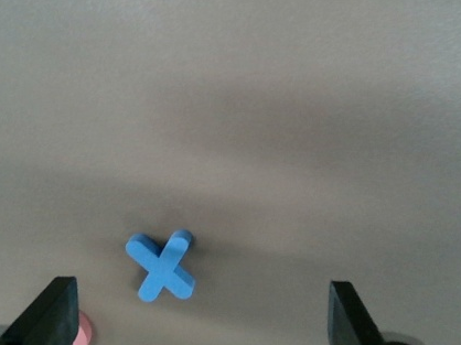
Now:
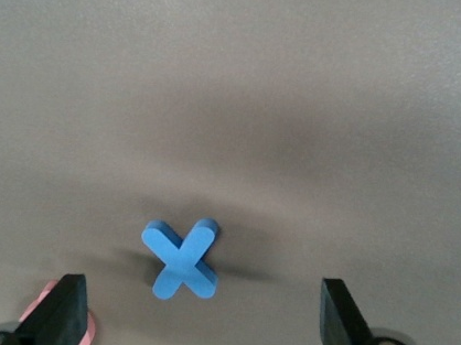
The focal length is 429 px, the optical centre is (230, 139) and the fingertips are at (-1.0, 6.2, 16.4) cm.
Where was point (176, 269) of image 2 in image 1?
[158, 275]
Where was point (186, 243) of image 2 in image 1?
[165, 251]
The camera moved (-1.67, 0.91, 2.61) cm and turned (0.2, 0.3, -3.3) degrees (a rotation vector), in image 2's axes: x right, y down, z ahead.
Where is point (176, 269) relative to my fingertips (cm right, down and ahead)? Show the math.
Match in image 1: (158, 275)
Lens distortion: small
Corrected for the turn = (158, 275) rotated by (-0.2, -0.3, 3.3) degrees = (148, 272)
Shift in x = 148 − 176 = -28 px
Pixels from centre = 148 − 230 = -82 px
Depth = (focal length × move right − pixels from centre × move ahead) ÷ shift = (429 × (-1.67) − (-82) × 2.61) ÷ (-28) = (-716.43 − (-214.02)) ÷ (-28) = -502.41 ÷ (-28) = 17.9 cm
Right of the camera = (x − centre x) × depth ÷ focal length = (176 − 230) × 17.9 ÷ 429 = -2.3 cm
Down from the camera = (y − centre y) × depth ÷ focal length = (269 − 139) × 17.9 ÷ 429 = 5.4 cm
From the fingertips = (right, down, depth) − fingertips = (-2.3, 5.4, 17.9) − (-1.0, 6.2, 16.4) = (-1.3, -0.8, 1.5) cm
If I closed now, would that point be between the fingertips? no
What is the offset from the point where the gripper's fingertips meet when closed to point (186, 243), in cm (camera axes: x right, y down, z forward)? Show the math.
Match in image 1: (165, 251)
Lens distortion: small
Corrected for the turn = (165, 251) rotated by (-0.2, -0.3, 3.3) degrees = (156, 249)
Shift in x = 156 − 186 = -30 px
Pixels from centre = 156 − 230 = -74 px
Depth = (focal length × move right − pixels from centre × move ahead) ÷ shift = (429 × (-1.67) − (-74) × 2.61) ÷ (-30) = (-716.43 − (-193.14)) ÷ (-30) = -523.29 ÷ (-30) = 17.4 cm
Right of the camera = (x − centre x) × depth ÷ focal length = (186 − 230) × 17.4 ÷ 429 = -1.8 cm
Down from the camera = (y − centre y) × depth ÷ focal length = (243 − 139) × 17.4 ÷ 429 = 4.2 cm
From the fingertips = (right, down, depth) − fingertips = (-1.8, 4.2, 17.4) − (-1.0, 6.2, 16.4) = (-0.8, -2.0, 1.0) cm
If I closed now, would that point be between the fingertips? no
